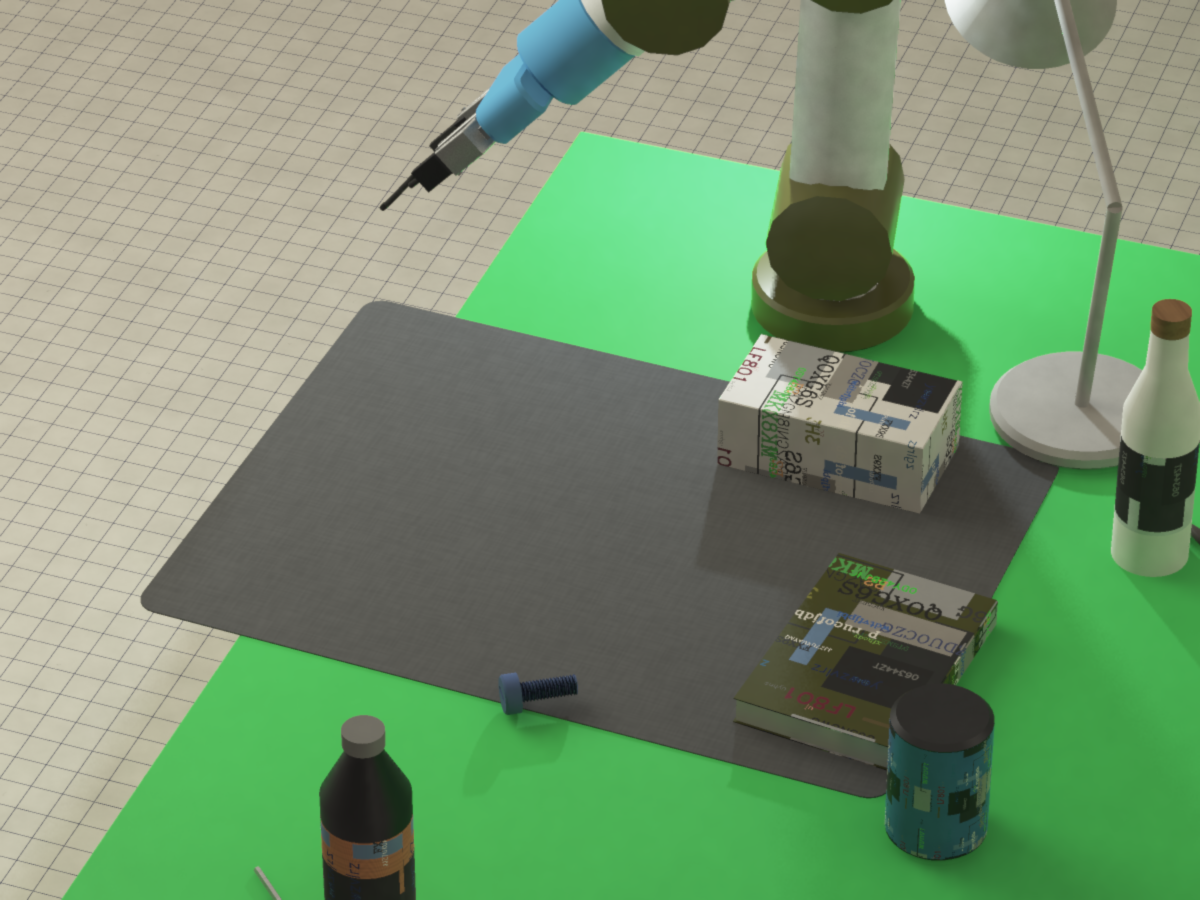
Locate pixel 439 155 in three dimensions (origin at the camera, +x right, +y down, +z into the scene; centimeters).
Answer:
(-13.1, -24.0, 369.0)

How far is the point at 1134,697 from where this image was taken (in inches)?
133.09

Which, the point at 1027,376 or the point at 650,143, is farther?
the point at 650,143

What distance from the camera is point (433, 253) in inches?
194.83

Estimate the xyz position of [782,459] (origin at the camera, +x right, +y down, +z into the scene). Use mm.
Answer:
(144, 8, 3579)

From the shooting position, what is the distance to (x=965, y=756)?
10.418ft

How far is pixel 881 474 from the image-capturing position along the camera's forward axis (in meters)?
3.548

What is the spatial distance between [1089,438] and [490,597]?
0.507 m

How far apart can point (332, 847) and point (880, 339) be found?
839 millimetres

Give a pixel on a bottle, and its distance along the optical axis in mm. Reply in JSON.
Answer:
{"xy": [367, 819], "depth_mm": 3074}

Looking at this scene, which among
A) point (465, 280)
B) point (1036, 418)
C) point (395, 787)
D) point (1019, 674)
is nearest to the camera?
point (395, 787)

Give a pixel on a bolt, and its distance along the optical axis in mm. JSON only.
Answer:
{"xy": [532, 690], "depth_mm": 3355}

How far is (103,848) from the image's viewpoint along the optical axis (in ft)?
10.655

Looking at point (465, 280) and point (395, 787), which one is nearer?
point (395, 787)

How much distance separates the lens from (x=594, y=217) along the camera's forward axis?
389.1 centimetres

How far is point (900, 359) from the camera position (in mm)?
3725

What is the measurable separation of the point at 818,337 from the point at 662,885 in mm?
659

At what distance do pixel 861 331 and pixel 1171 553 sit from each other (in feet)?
1.212

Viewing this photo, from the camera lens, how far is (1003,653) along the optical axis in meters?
3.422
